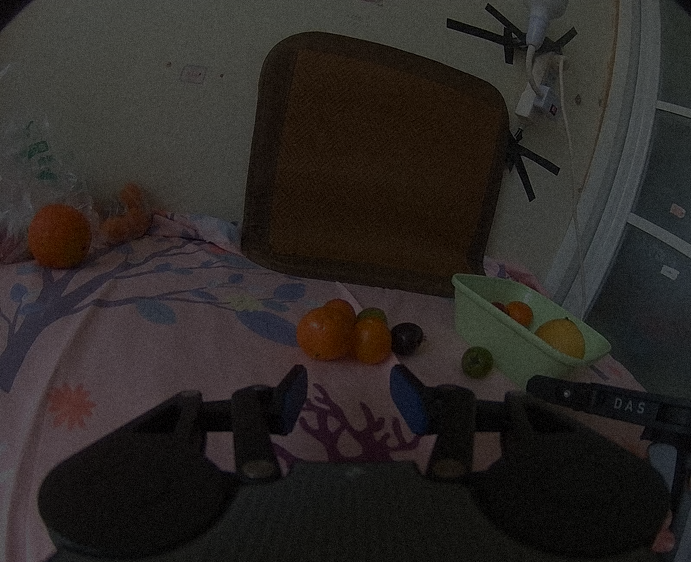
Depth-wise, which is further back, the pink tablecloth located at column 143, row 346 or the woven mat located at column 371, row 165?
The woven mat.

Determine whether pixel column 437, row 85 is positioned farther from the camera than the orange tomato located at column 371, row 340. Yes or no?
Yes.

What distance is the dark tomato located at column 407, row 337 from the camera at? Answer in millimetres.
Approximately 260 millimetres.

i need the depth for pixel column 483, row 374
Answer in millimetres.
Approximately 256 millimetres.

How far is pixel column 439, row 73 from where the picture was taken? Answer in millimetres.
Approximately 372 millimetres.

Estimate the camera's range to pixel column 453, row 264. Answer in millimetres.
Approximately 512 millimetres.

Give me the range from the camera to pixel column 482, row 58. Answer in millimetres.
Approximately 382 millimetres.

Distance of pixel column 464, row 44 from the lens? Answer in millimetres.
Approximately 365 millimetres.

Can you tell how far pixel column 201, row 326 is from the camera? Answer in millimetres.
Approximately 222 millimetres.

